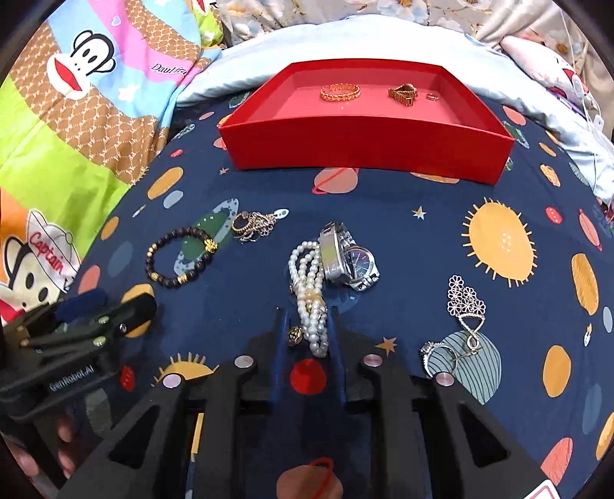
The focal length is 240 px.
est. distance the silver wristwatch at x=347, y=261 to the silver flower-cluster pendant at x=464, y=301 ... 3.0 inches
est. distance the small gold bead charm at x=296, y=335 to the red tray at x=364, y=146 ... 5.5 inches
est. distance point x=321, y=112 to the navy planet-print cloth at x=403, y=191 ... 6.4 inches
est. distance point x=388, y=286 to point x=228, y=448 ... 4.5 inches
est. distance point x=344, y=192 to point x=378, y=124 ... 2.3 inches
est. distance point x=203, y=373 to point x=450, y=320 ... 5.8 inches
